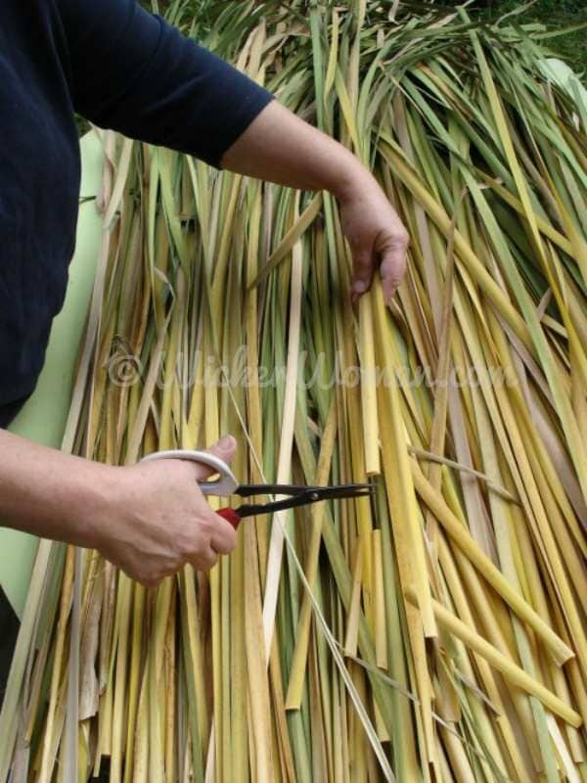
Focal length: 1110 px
The physical width of the scissor blade at (307, 498) comes out to 14 mm.
From one end to the other, the scissor blade at (307, 498) is roughly 108 mm.
From one end to the other, the scissors is roughly 186 mm.
